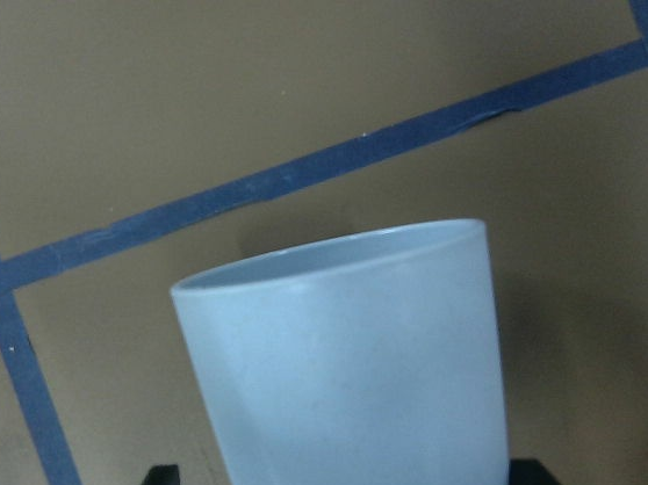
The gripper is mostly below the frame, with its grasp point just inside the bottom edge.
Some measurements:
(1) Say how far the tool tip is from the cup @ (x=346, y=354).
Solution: 6.5 cm.
